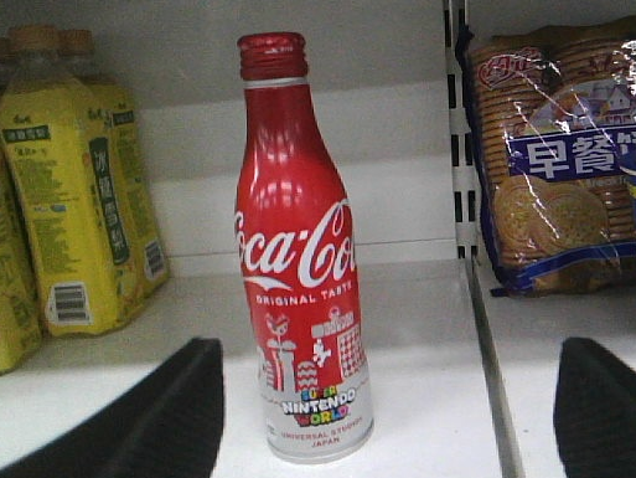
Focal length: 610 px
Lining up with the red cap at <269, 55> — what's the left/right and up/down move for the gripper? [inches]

2 inches to the left and 2 inches up.

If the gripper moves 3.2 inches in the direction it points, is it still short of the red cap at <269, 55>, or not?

yes

